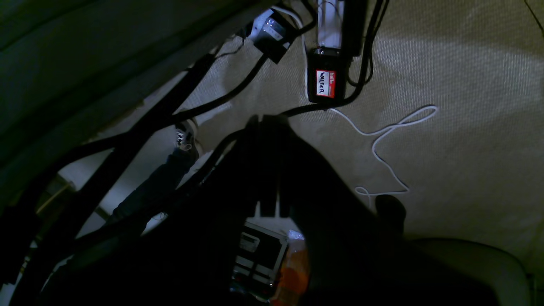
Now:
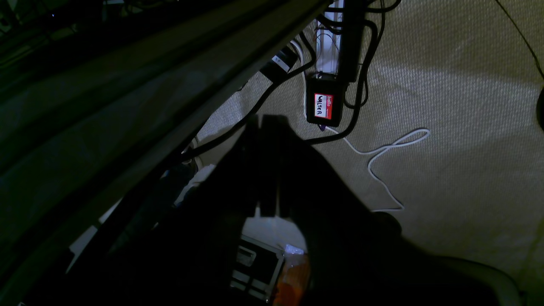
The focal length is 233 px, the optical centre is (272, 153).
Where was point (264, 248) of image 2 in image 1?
[268, 234]
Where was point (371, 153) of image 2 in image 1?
[375, 133]
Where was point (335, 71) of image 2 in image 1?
[337, 45]
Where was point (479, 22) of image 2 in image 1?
out of view
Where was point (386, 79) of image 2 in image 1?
[393, 52]
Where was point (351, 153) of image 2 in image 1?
[354, 134]
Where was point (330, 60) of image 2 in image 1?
[332, 32]
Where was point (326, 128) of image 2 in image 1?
[329, 109]
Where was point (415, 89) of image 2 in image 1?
[423, 63]
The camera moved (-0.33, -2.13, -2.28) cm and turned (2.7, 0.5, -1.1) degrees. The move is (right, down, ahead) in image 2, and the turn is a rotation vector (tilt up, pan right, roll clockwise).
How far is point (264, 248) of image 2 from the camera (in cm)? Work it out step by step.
Match in image 1: (268, 234)
Lens distortion: small
Without the rotation = (268, 234) rotated by (-2.7, -0.5, 1.1) degrees = (264, 246)
Disparity in y = 246 - 248 = -2 px, too small to triangulate
Depth by eye ≈ 170.6 cm
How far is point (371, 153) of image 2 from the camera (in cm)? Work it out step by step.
Match in image 1: (375, 133)
Lens distortion: small
Without the rotation = (375, 133) rotated by (-2.7, -0.5, 1.1) degrees = (373, 146)
Disparity in y = 146 - 153 = -7 px, too small to triangulate
Depth by eye ≈ 80.4 cm
